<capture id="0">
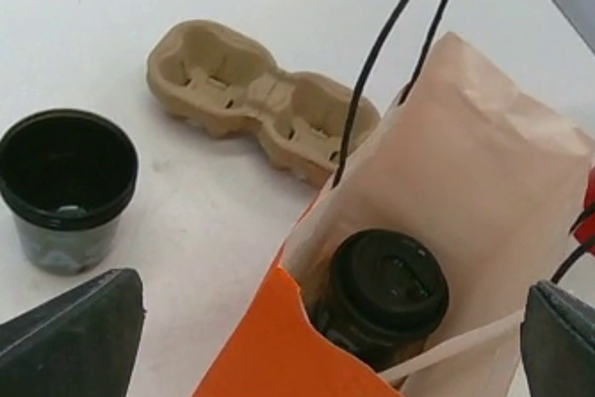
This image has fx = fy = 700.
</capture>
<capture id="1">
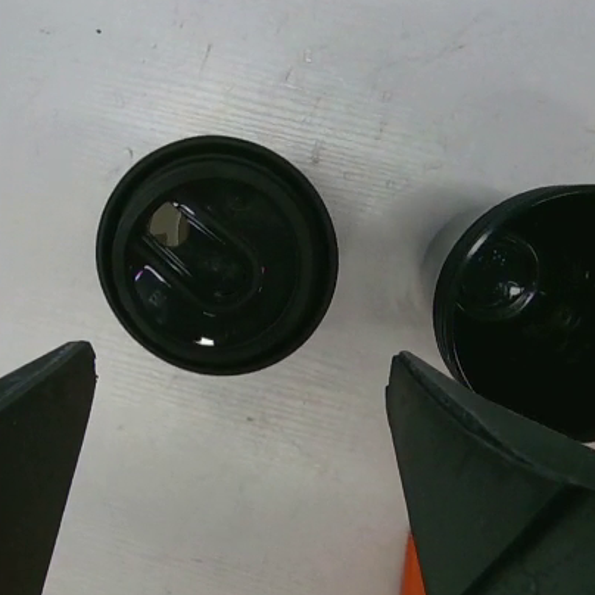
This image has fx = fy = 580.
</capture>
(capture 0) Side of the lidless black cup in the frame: left.
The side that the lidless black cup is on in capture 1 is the right.
